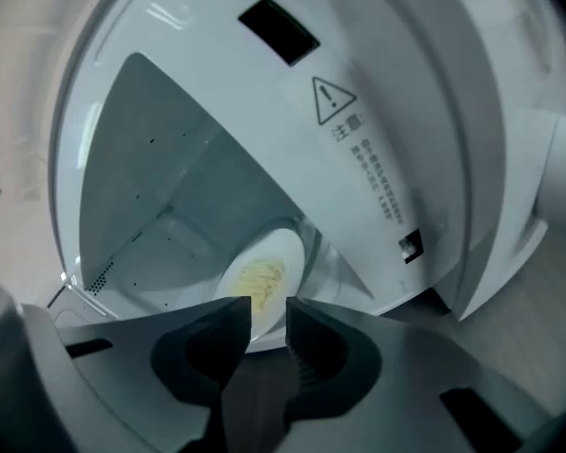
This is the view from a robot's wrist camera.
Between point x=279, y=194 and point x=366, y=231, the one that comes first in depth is point x=366, y=231.
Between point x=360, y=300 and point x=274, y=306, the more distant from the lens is point x=274, y=306.
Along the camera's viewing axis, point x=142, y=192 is 19.6 cm out.
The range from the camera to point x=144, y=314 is 18.6 cm.
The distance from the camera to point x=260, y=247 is 24.1 cm.
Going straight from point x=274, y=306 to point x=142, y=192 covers 25.2 cm.
